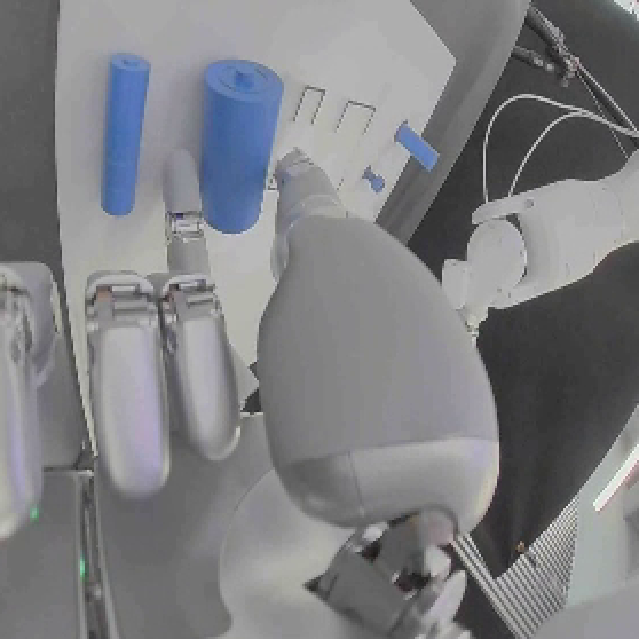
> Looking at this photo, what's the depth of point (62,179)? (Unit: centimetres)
I'd say 8.5 cm.
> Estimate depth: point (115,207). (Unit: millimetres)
Close to 100 mm.
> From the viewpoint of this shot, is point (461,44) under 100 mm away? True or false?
False.
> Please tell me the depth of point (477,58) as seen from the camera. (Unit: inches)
Approximately 14.8 in.
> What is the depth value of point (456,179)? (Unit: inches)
32.0 in, roughly.
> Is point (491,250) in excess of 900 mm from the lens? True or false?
False.
